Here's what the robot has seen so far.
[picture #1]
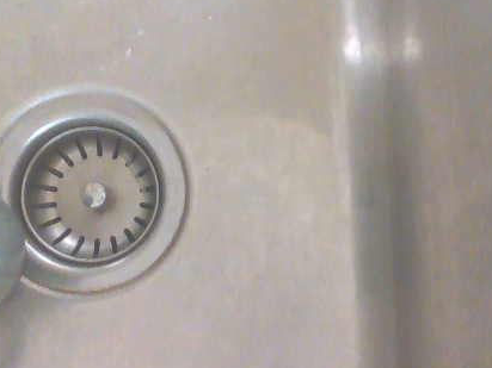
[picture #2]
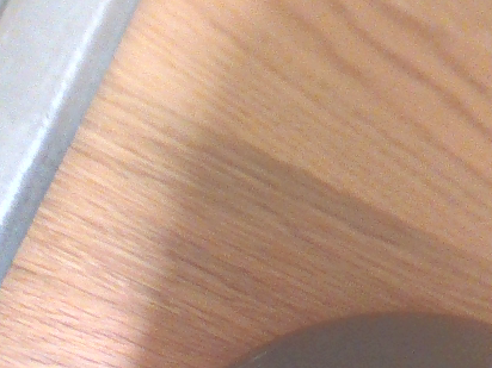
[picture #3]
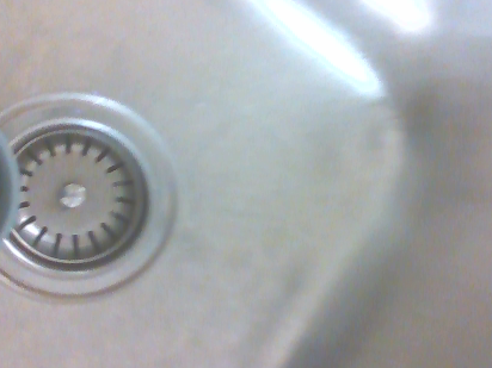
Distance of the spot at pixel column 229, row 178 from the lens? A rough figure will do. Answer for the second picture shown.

Around 19 cm.

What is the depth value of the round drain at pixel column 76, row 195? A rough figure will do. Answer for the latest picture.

Roughly 41 cm.

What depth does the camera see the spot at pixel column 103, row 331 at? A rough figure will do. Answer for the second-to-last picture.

Depth: 19 cm.

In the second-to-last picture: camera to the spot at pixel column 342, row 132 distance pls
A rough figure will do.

I'd estimate 19 cm.

